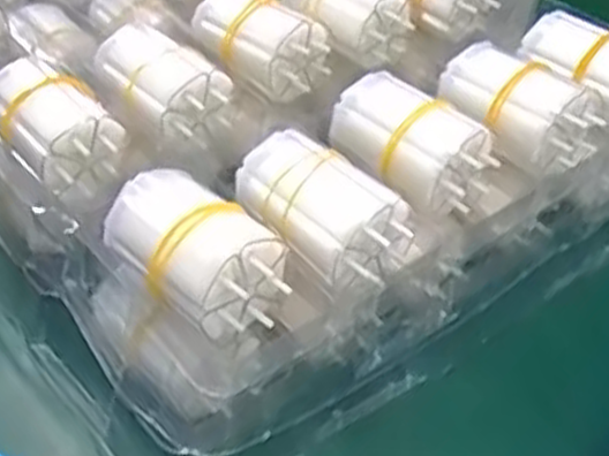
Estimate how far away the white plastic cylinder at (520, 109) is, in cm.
38.0
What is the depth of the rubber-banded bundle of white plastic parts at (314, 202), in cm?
32.8
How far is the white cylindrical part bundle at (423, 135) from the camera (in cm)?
36.3
